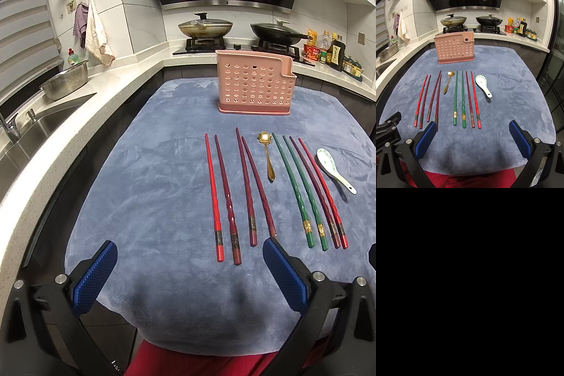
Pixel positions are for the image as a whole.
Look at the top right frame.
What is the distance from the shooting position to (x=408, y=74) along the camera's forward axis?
404 millimetres

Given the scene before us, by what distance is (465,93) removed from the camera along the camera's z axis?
0.297m

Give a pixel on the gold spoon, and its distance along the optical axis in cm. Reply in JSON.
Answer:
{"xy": [448, 82], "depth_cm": 33.3}

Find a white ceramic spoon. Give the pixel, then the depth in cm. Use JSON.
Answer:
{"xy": [484, 85], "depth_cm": 30.5}

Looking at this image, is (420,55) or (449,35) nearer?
(449,35)

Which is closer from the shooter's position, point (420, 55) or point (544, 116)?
point (544, 116)

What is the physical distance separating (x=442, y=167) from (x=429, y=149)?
5.6 centimetres

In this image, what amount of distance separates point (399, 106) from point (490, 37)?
2.769 feet

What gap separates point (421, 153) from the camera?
0.063 m

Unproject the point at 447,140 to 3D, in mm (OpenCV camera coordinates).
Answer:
(-56, 115, 198)

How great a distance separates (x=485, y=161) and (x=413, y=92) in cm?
34.6

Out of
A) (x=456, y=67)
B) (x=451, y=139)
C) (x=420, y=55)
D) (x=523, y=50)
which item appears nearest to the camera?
(x=451, y=139)

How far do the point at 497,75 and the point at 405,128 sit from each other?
15.53 inches

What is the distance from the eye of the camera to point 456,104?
0.881ft

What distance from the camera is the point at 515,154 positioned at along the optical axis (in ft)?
0.522

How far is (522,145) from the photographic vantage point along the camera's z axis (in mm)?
67

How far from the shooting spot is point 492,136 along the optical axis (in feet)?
0.651

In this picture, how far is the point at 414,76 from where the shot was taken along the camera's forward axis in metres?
0.384

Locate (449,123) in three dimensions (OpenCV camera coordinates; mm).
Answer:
(-57, 78, 229)
